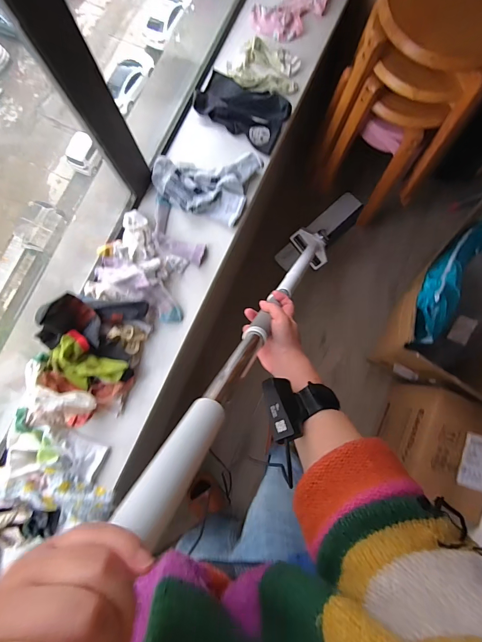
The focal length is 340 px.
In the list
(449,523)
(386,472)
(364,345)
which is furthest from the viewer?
(364,345)

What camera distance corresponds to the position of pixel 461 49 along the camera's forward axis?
25.84 inches

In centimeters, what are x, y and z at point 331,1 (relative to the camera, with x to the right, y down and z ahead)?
(23.0, -81.4, 86.4)

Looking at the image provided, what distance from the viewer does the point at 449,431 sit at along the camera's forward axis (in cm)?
86.3

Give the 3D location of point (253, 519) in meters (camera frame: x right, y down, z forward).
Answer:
(0.025, 0.391, 0.667)

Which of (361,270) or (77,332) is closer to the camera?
(77,332)

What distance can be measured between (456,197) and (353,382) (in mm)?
808

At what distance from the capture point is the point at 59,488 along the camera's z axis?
67.7 cm

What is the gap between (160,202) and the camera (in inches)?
31.04

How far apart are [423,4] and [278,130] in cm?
34.9

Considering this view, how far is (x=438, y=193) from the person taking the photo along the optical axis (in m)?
1.308

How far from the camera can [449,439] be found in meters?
0.860

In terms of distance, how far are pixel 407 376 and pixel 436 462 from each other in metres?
0.275

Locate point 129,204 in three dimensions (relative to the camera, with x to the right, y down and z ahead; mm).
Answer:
(-258, -270, 784)

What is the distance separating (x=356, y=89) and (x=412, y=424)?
0.870m

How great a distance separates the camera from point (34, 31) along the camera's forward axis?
430mm

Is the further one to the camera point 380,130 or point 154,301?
point 380,130

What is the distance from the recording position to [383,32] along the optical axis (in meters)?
0.679

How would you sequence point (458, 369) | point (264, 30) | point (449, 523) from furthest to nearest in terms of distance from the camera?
point (458, 369) → point (264, 30) → point (449, 523)

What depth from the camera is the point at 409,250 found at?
4.178ft

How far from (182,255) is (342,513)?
63.3cm

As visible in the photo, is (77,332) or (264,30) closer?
(77,332)

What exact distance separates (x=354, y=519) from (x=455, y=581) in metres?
0.082
